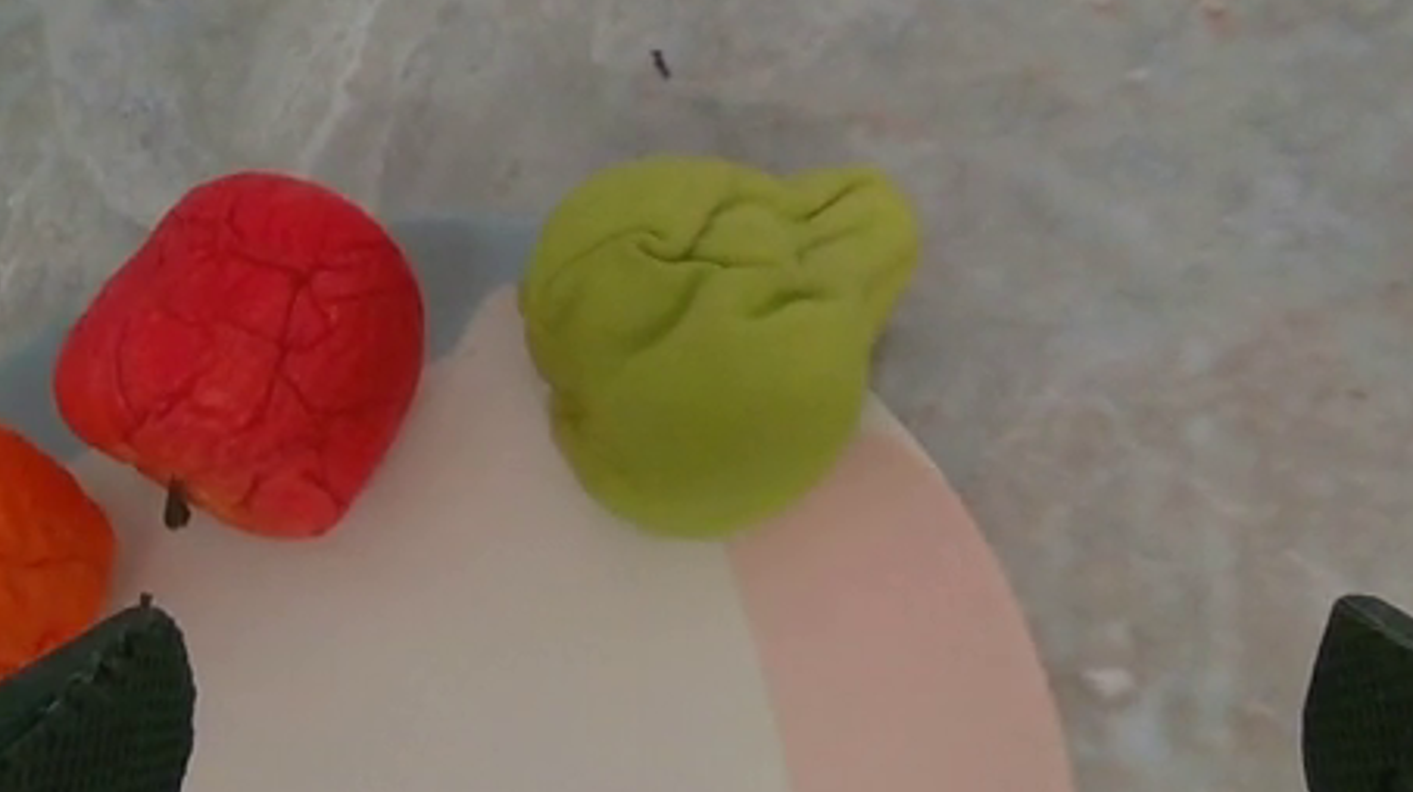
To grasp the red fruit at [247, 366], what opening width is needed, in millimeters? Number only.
55

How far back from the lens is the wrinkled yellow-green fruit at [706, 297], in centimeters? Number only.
19.9

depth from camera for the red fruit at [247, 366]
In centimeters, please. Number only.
20.1

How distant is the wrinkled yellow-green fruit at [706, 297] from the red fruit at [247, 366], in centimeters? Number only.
7.7

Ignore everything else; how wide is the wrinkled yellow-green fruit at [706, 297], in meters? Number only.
0.059

